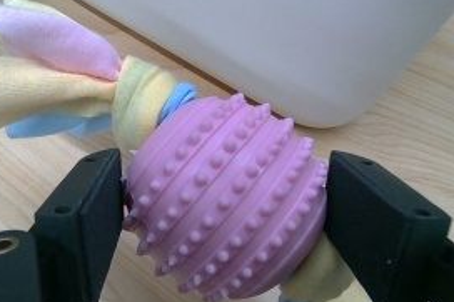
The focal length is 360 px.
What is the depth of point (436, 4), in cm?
12.1
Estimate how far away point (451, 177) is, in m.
0.19
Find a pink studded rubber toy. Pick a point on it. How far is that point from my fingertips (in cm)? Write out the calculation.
Where the fingertips would meet: at (223, 191), depth ≈ 11.2 cm
Pink studded rubber toy: at (226, 176), depth ≈ 8.5 cm
Forward = object depth - fingertip depth = 8.5 - 11.2 = -2.7 cm
Right of the fingertips ≈ -0.1 cm
Down from the fingertips ≈ -0.6 cm
Straight-line distance = √(forward² + right² + down²) = √((-2.7)² + (-0.1)² + (-0.6)²) = 2.8 cm
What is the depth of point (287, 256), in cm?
8.8
